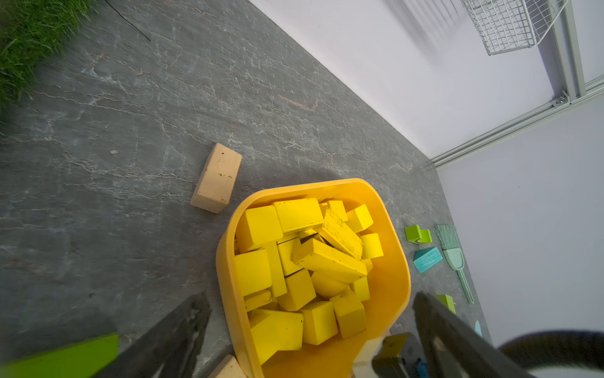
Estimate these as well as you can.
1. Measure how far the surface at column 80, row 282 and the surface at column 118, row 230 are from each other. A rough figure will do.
4 centimeters
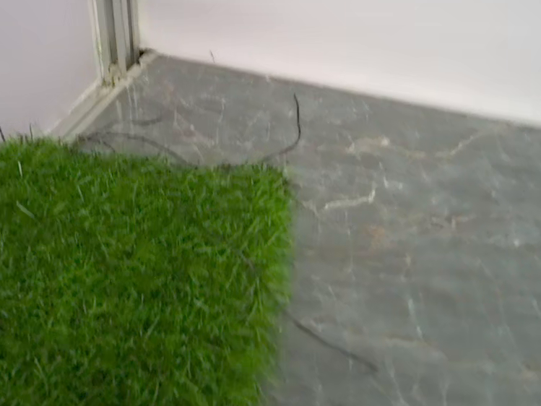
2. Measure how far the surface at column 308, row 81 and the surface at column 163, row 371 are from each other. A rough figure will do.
31 centimeters
